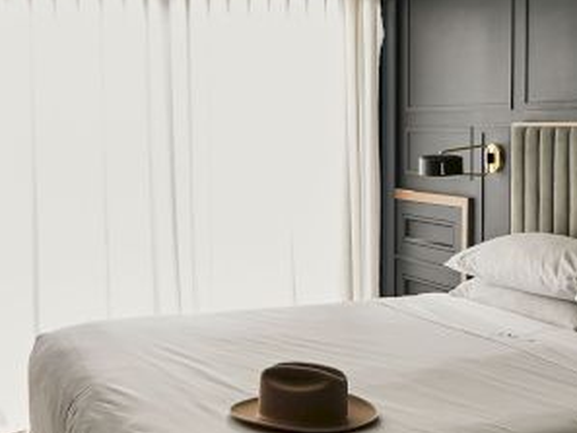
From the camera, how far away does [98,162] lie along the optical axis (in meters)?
4.55

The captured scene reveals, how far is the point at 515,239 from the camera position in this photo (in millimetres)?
3556

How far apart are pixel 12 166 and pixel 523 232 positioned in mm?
2212

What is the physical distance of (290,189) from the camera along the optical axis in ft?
16.1

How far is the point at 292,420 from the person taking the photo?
216 cm

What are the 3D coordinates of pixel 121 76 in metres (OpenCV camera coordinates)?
(-0.76, -0.64, 4.57)

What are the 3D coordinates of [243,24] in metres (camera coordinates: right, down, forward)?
(-0.21, -0.92, 4.77)

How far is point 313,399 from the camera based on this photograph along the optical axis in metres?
2.15

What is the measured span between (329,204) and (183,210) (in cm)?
75

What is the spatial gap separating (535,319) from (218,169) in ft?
6.46

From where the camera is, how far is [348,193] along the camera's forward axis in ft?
16.4

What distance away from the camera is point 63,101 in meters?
4.48

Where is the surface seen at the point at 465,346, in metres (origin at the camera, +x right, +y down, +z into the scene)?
(0.52, 0.38, 2.91)

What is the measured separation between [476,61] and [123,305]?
1954mm

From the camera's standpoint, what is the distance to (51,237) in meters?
4.50

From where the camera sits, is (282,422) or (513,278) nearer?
(282,422)

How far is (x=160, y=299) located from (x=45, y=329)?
53cm

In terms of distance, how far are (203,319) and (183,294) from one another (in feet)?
4.53

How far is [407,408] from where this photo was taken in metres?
2.31

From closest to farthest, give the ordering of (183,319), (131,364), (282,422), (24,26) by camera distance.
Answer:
(282,422), (131,364), (183,319), (24,26)

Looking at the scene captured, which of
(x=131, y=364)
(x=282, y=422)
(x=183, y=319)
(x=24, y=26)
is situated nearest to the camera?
(x=282, y=422)

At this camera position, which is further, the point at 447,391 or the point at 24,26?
the point at 24,26

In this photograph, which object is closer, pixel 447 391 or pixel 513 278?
pixel 447 391
